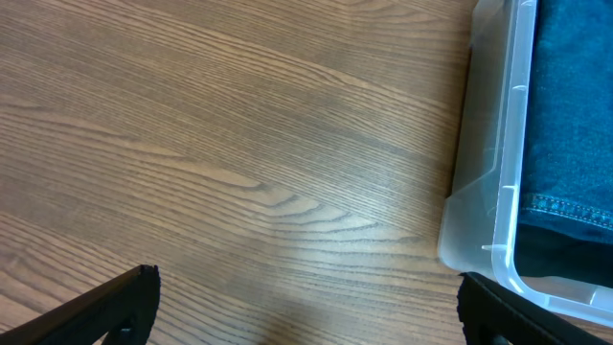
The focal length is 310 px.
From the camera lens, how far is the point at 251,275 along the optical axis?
32.1 cm

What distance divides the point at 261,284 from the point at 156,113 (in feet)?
0.742

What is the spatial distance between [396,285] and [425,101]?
0.712 feet

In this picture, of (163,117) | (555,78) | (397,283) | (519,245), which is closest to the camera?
(555,78)

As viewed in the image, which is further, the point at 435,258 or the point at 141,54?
the point at 141,54

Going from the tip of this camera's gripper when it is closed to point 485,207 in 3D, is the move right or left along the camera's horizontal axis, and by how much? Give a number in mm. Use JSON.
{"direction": "right", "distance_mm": 144}

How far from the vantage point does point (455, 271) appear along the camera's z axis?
330 mm

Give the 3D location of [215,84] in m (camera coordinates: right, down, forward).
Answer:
(-0.111, -0.106, 0.369)

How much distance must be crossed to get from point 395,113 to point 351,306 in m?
0.222

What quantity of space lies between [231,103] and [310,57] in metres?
0.114

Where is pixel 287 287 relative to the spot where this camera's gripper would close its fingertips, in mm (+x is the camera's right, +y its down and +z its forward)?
(-20, 84, 225)

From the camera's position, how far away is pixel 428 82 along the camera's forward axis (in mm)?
382

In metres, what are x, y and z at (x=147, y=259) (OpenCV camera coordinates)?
(-0.167, 0.089, 0.320)

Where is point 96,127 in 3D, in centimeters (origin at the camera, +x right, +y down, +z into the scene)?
(-24.1, -5.2, 35.0)

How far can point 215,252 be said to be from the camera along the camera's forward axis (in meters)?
0.325

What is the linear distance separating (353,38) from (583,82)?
0.239 metres

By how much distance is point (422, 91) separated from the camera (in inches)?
14.92

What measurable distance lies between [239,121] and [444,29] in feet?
0.950

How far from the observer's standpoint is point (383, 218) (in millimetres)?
341

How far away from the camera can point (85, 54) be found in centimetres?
37.1

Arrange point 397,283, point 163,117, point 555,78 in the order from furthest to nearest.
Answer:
point 163,117, point 397,283, point 555,78

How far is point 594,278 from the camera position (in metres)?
0.265

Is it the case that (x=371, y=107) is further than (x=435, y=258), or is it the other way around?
(x=371, y=107)

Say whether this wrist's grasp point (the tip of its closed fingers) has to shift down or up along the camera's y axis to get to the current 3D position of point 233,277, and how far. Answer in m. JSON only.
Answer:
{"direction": "down", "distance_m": 0.073}

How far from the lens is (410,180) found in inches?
13.85

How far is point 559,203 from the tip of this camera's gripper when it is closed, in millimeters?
226

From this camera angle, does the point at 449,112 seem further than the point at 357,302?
Yes
